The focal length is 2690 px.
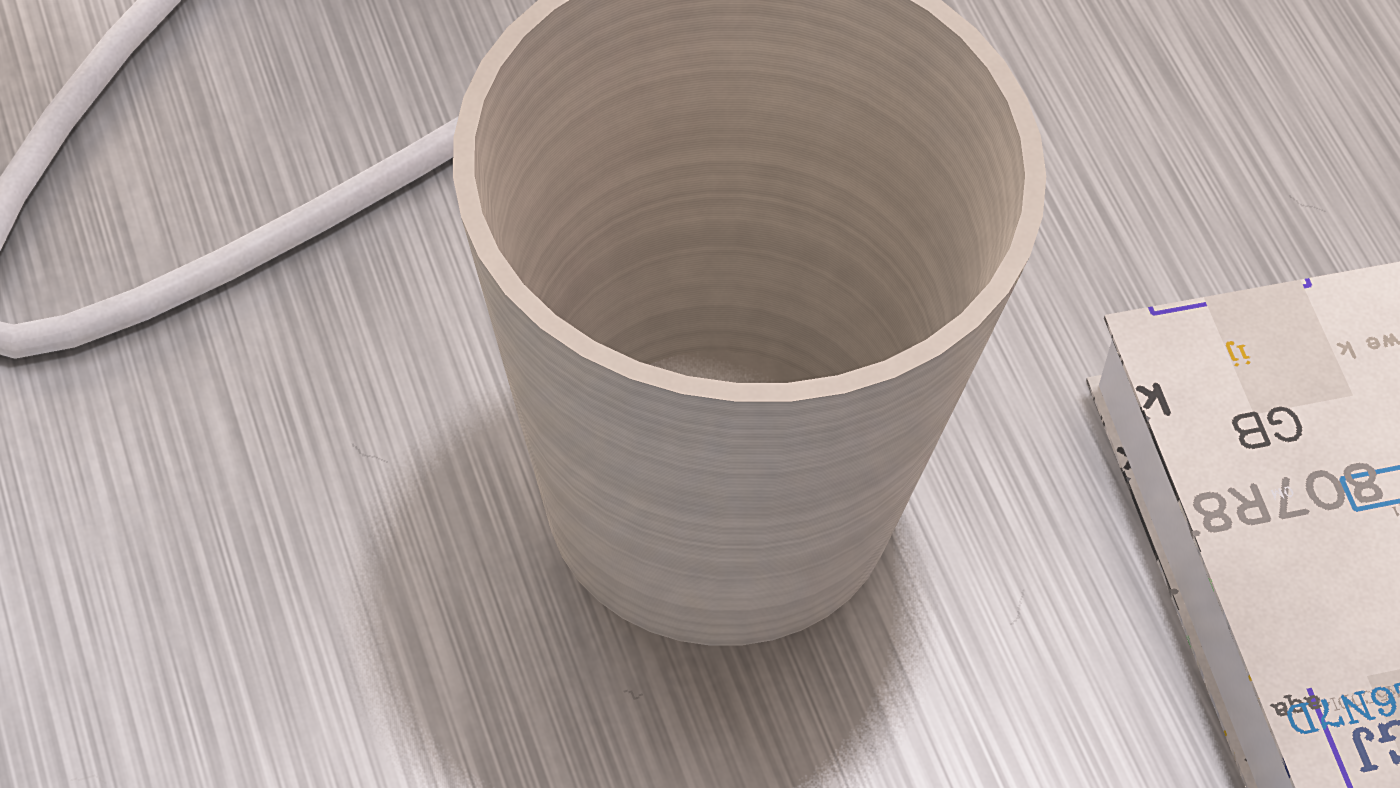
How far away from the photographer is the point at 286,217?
47.5 centimetres

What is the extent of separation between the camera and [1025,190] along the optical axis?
0.378 metres

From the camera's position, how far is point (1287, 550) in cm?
42.9

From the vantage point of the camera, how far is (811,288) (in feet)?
1.472

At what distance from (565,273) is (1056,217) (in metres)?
0.106

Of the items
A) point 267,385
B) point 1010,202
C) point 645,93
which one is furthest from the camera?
point 267,385

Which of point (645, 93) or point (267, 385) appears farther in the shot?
point (267, 385)

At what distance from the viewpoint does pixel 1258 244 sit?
0.488 metres

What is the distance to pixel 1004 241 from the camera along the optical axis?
0.384 meters

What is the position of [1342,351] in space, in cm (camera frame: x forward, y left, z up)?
(45.1, -10.8, 0.7)

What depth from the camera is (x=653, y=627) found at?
43.6cm

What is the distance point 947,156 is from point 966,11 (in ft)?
0.385

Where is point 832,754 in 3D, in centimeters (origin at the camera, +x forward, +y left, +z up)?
(42.7, -2.1, -5.7)

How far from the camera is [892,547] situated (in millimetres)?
449

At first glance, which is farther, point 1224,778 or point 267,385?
point 267,385

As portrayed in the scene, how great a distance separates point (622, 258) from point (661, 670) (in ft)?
0.221

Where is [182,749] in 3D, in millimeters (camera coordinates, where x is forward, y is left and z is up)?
(423, 81, -56)

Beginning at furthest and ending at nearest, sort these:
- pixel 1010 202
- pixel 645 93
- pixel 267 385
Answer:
pixel 267 385 → pixel 645 93 → pixel 1010 202

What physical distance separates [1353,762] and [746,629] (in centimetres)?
9.6

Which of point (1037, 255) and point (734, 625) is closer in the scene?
point (734, 625)

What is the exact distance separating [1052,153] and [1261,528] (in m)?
0.098

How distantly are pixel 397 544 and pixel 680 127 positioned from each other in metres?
0.084

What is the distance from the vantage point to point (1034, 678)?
0.436 meters
